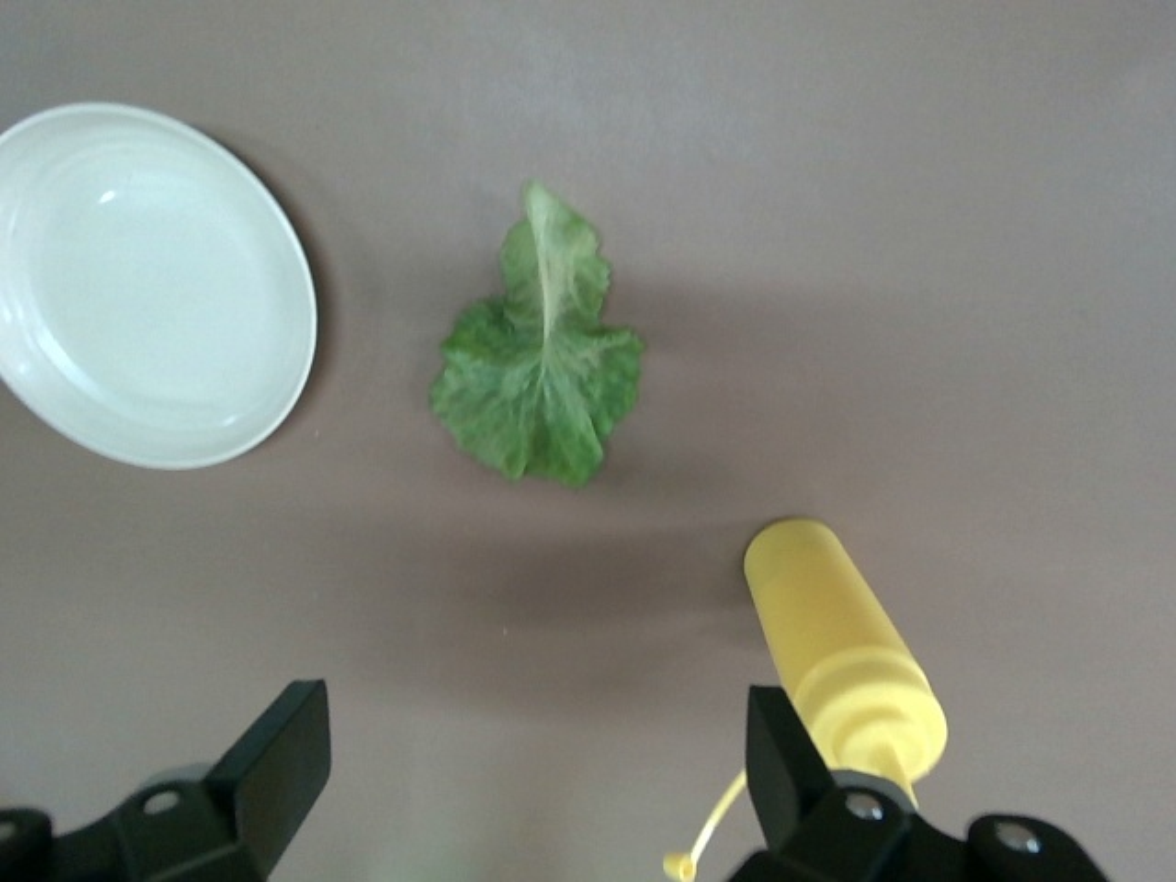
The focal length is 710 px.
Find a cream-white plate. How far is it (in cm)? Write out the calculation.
Position in the image: (157, 289)
Opposite edges: (158, 114), (158, 467)
Size in the image = 467 − 114 = 353 px
Actual size ≈ 19.9 cm
Distance from the camera = focal length × actual size ÷ size in the image = 710 × 19.9 ÷ 353 = 40.0 cm
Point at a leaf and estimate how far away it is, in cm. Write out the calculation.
Position in the image: (537, 384)
Opposite edges: (489, 465), (600, 257)
Size in the image = √((600 − 489)² + (465 − 257)²) = 236 px
Actual size ≈ 14.0 cm
Distance from the camera = focal length × actual size ÷ size in the image = 710 × 14.0 ÷ 236 = 42.1 cm
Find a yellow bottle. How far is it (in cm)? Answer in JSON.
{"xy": [855, 684], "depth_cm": 30.3}
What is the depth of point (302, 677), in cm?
50.5
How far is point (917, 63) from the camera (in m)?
0.366
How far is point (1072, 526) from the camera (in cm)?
45.4
